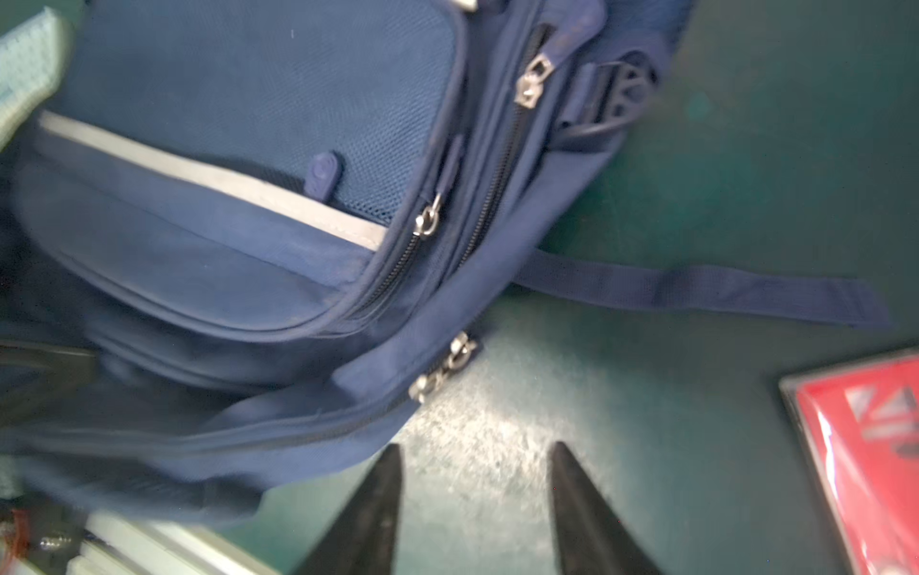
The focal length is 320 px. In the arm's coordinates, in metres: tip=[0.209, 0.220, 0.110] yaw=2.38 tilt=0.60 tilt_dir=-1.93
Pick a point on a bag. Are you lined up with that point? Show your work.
Bag: at (295, 176)
Spot straight below the gripper: (507, 384)
Gap right in the image: about -0.078 m
Gap up in the image: about 0.095 m
Image right, in the arm's axes = (cos(yaw), sin(yaw)) = (cos(2.38), sin(2.38)) = (-0.724, 0.690)
Image up, in the arm's axes = (-sin(yaw), cos(yaw)) = (-0.690, -0.724)
Move = gap right * image right + gap up * image up = -0.078 * (-0.724, 0.690) + 0.095 * (-0.690, -0.724) = (-0.009, -0.123) m
New position = tip + move = (0.209, 0.220) + (-0.009, -0.123) = (0.200, 0.097) m
Length of the move = sqrt((-0.009)^2 + (-0.123)^2) = 0.123 m
Lined up (within 0.02 m)? 0.123 >= 0.02, so no
